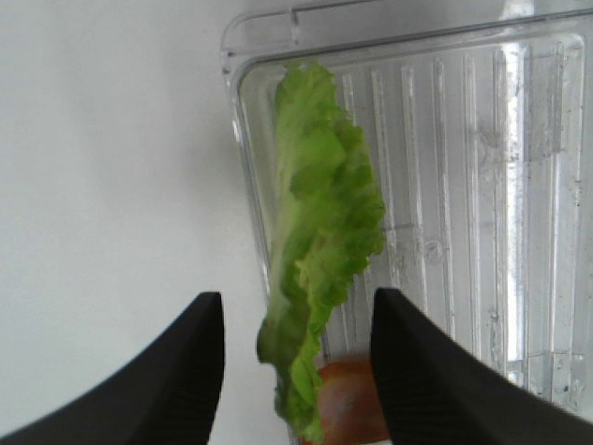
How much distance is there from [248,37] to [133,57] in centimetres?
4.1

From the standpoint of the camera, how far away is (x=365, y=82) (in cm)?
16.8

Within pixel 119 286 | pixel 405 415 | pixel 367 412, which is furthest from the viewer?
pixel 367 412

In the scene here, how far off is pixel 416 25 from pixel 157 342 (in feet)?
0.45

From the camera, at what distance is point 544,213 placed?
7.44 inches

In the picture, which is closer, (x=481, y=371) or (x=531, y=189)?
(x=481, y=371)

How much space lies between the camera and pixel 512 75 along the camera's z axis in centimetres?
17.0

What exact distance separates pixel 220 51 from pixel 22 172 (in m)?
0.09

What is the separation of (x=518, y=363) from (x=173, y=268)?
157mm

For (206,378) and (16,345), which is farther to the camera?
(16,345)

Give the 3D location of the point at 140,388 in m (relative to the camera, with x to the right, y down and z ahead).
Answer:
(-0.025, 0.027, 0.077)

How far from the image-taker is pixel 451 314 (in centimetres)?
20.2

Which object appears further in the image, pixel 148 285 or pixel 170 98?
pixel 148 285

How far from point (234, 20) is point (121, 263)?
0.338 feet

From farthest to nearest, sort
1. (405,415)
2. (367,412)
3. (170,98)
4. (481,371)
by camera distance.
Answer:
(367,412)
(170,98)
(405,415)
(481,371)

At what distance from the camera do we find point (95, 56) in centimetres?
16.0

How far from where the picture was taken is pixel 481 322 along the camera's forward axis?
0.670ft

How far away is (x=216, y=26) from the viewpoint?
15.9cm

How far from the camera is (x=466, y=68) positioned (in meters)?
0.17

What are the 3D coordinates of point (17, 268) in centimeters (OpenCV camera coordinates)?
(-10.9, 1.8, 18.4)

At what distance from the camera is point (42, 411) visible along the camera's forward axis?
0.21 meters

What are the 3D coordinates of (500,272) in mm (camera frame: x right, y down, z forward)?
(86, 21, 197)

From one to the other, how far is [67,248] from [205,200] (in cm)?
5.7
